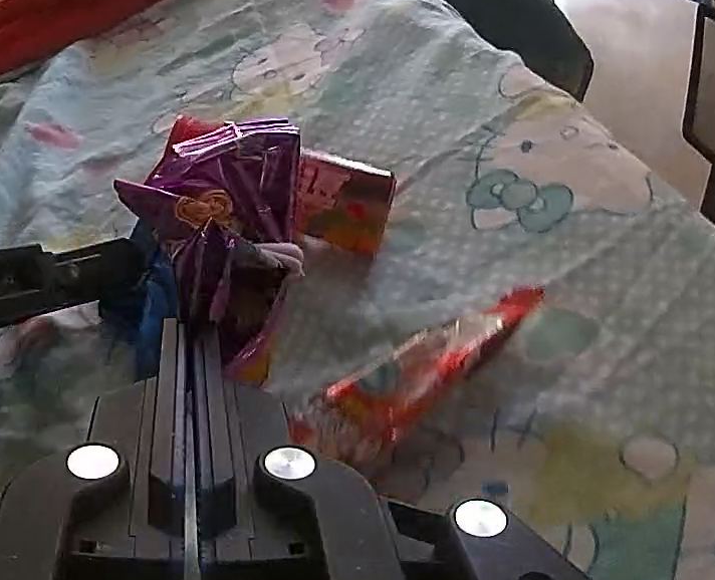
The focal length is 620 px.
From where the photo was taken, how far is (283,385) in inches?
8.36

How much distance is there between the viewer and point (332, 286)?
237 mm

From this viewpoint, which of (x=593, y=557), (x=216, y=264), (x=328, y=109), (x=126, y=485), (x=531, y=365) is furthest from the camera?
(x=328, y=109)

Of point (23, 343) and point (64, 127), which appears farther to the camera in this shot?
point (64, 127)

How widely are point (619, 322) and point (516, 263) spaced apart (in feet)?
0.157

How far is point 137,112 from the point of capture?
346 mm

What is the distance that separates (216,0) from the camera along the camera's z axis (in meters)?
0.419

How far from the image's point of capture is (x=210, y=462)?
88mm

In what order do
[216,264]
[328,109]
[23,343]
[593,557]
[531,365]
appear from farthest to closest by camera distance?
1. [328,109]
2. [23,343]
3. [531,365]
4. [593,557]
5. [216,264]

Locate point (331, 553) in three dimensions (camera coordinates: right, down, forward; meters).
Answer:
(-0.001, 0.031, 0.069)

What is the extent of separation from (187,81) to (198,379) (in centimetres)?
30.5

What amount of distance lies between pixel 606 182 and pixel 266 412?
205mm

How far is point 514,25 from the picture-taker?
2.272ft

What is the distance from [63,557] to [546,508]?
0.147 metres

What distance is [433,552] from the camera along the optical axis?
7.9 centimetres

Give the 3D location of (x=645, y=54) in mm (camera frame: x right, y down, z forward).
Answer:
(756, -532, 1350)

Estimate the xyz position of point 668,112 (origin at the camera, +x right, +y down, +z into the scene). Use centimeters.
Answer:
(71.0, -34.3, 120.3)

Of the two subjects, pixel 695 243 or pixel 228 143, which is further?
pixel 695 243

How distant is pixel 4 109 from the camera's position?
0.364 metres

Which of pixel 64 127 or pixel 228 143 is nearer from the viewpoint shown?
pixel 228 143

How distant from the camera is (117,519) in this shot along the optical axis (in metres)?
0.073

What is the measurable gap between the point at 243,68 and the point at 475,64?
14.5 centimetres

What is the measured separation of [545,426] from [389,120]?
0.177m
